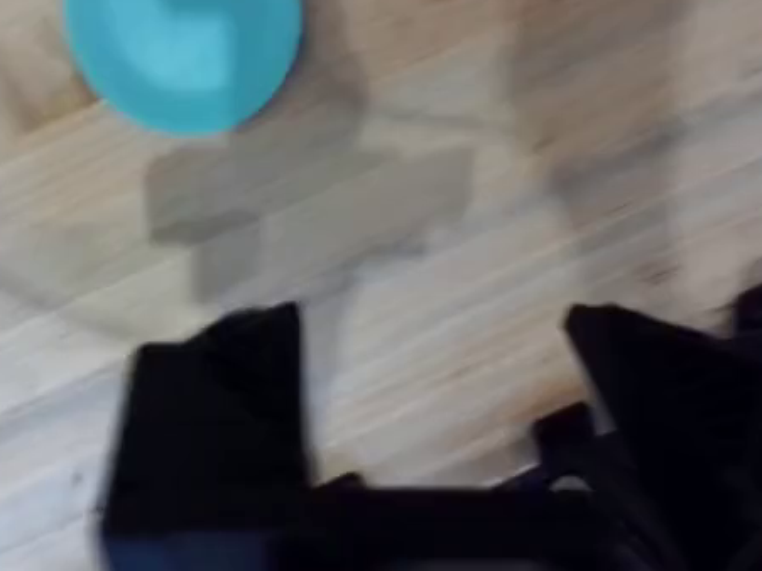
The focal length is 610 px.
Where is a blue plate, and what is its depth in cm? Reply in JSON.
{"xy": [185, 31], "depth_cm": 31.0}
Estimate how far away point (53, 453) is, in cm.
38.3
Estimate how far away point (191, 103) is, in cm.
32.2
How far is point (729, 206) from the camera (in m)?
0.415
